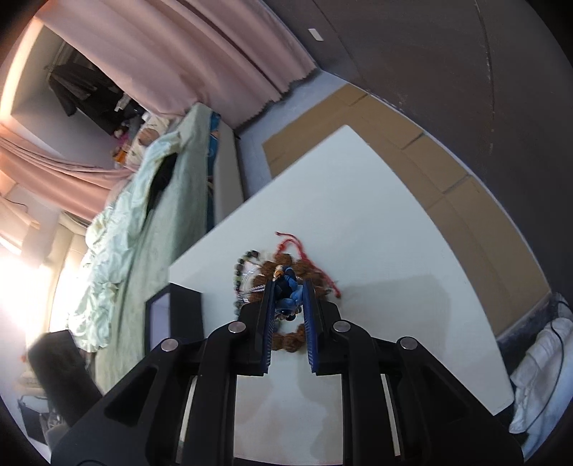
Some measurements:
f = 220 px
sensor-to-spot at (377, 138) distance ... 0.810 metres.
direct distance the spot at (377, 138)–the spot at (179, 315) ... 0.905 metres.
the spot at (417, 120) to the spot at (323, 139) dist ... 0.469 metres.
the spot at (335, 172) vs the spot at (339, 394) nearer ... The spot at (339, 394).
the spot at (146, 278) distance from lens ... 0.519 metres.
